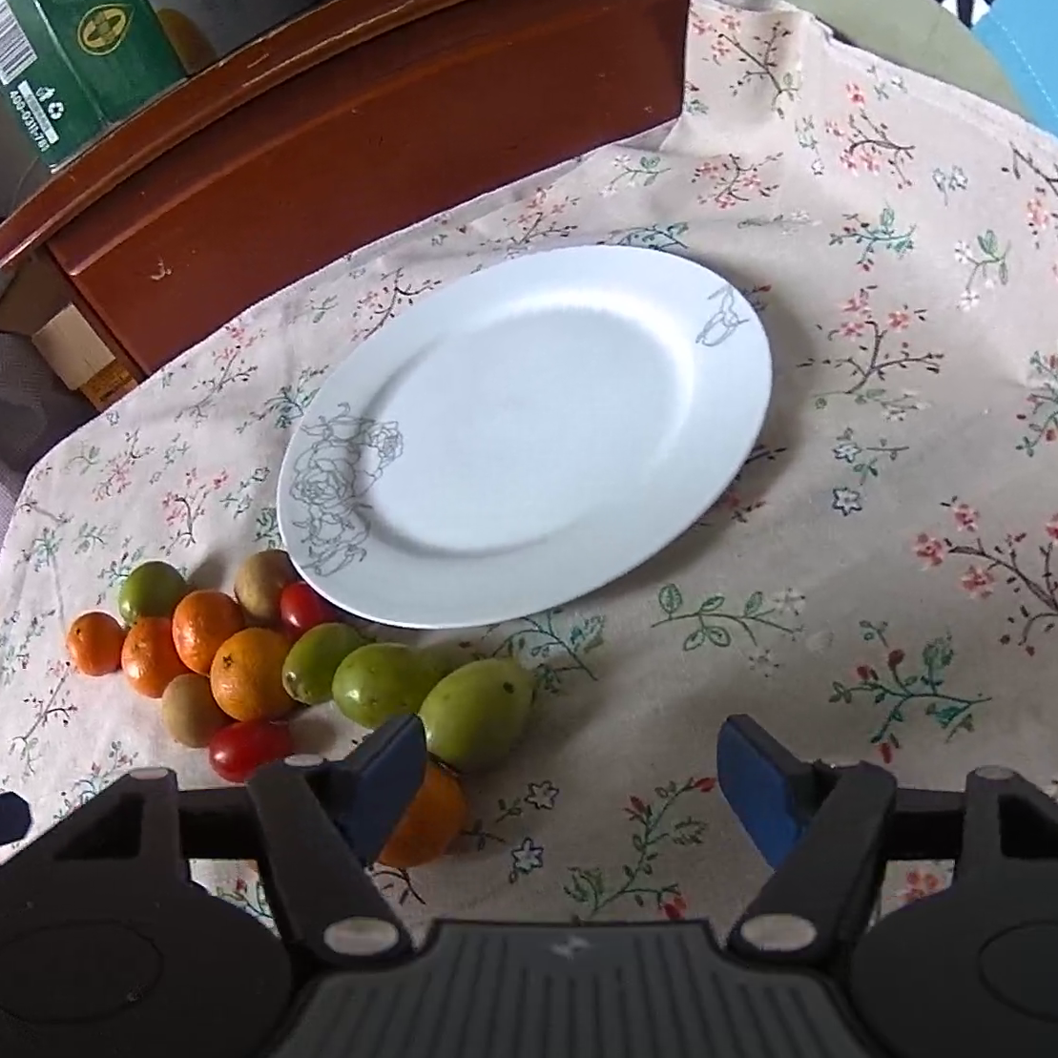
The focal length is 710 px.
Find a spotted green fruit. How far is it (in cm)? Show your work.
Pixel: (474, 717)
Endpoints: (445, 762), (507, 659)
Apparent size = √((507 − 445)² + (762 − 659)²) = 120 px
Physical size ≈ 3.4 cm
Distance = focal length × physical size ÷ apparent size = 710 × 3.4 ÷ 120 = 20.1 cm
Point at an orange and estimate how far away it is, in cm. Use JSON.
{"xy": [209, 618], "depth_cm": 24.2}
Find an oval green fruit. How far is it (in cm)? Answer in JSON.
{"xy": [316, 657], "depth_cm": 22.0}
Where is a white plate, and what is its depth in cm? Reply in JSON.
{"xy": [543, 420], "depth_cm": 27.6}
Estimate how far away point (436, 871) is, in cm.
18.8
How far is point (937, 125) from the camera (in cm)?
20.8
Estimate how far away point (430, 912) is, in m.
0.180
